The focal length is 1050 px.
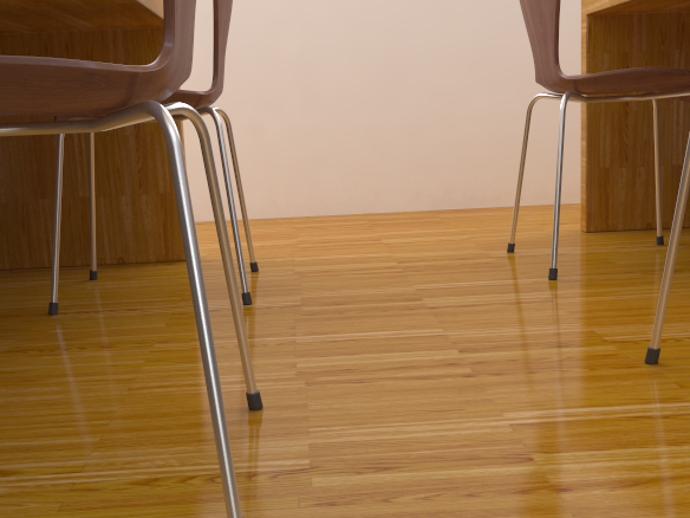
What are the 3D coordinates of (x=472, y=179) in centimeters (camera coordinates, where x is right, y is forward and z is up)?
(43, 356, 27)

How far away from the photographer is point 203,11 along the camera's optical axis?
11.3ft

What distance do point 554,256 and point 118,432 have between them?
1.14 metres

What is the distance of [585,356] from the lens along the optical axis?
1.45 metres

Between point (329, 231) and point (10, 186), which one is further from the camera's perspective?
point (329, 231)

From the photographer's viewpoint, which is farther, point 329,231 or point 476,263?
point 329,231

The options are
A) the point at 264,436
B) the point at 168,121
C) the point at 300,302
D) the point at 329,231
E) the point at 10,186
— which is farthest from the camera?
the point at 329,231

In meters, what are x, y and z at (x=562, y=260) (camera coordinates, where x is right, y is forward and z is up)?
(0.48, 2.33, 0.00)

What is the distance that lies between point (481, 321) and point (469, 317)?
37 millimetres

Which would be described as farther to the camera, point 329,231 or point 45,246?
point 329,231

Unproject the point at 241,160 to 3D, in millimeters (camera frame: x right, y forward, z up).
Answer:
(-343, 3507, 325)

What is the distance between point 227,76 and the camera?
3.47 m

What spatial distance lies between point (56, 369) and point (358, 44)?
7.19 feet

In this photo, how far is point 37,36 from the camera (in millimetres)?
2497

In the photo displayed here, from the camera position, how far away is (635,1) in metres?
2.39

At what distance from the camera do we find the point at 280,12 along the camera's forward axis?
136 inches

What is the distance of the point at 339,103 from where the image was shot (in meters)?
3.50

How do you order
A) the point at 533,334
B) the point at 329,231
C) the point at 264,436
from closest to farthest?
1. the point at 264,436
2. the point at 533,334
3. the point at 329,231

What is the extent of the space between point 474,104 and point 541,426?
248cm

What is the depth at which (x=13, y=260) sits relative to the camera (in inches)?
101

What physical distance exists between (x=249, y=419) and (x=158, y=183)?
1.43m

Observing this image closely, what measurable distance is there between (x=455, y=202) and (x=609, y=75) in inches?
59.9

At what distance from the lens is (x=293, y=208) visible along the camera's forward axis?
3.54 meters
